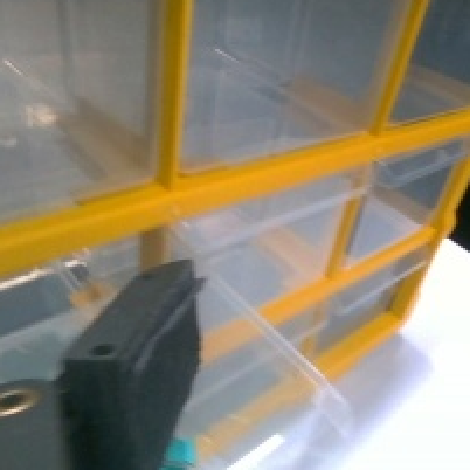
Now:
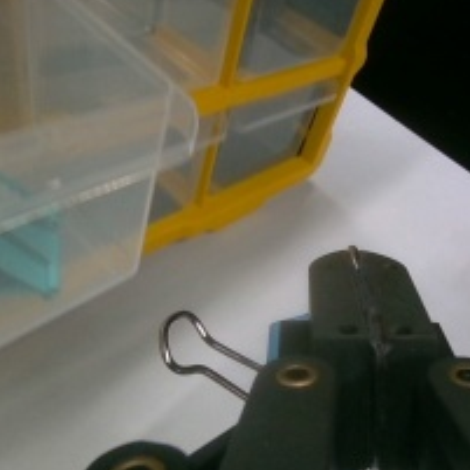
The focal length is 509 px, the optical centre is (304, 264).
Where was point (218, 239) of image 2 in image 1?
hidden
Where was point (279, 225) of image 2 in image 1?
[371, 385]
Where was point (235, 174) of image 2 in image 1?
[329, 338]
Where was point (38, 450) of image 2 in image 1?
out of view
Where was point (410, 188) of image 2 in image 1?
out of view
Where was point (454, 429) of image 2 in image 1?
on the gripper
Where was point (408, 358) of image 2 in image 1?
on the gripper
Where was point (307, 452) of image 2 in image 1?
on the gripper
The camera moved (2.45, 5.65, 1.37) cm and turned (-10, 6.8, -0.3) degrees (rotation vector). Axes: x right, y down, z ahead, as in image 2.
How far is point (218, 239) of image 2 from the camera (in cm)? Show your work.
Same point in image 1: hidden, so can't triangulate
Depth by eye ≈ 38.1 cm
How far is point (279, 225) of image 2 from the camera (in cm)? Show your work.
Same point in image 1: (371, 385)
Lens distortion: small
With the camera's turn undone = (371, 385) rotated by (10, -6.8, 0.3) degrees = (309, 293)
Shift in y = 293 - 225 = 68 px
Pixels from centre = 293 - 264 = 29 px
Depth = (focal length * move down - pixels from centre * move ahead) / shift = (509 * 5.65 - 29 * 1.37) / 68 = (2875.85 - 39.73) / 68 = 2836.12 / 68 = 41.7 cm
